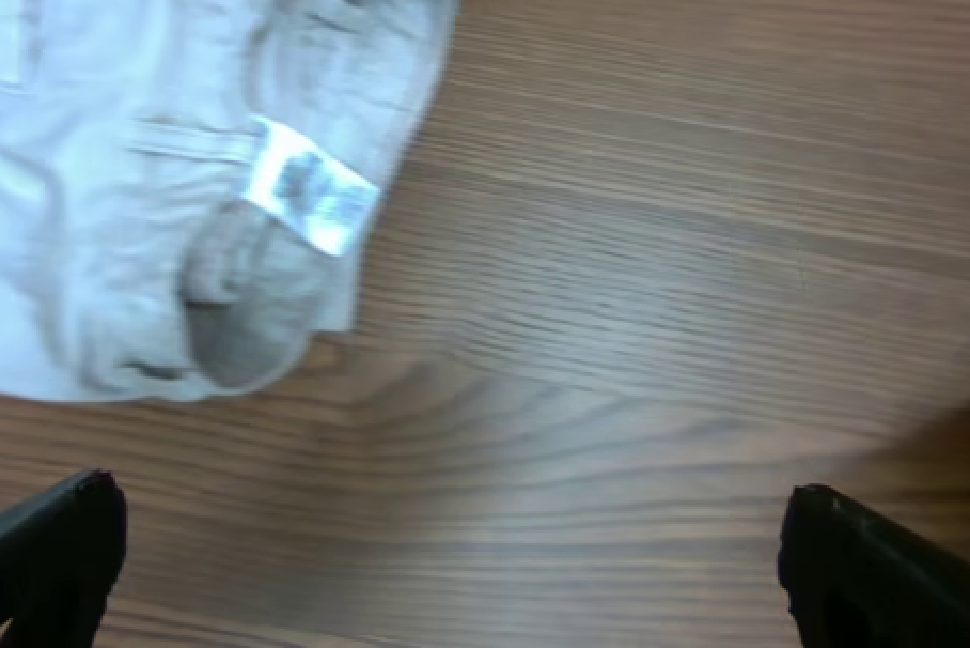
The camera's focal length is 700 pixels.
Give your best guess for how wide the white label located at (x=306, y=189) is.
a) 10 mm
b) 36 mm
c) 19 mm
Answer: b) 36 mm
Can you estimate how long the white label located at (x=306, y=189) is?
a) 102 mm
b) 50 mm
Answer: b) 50 mm
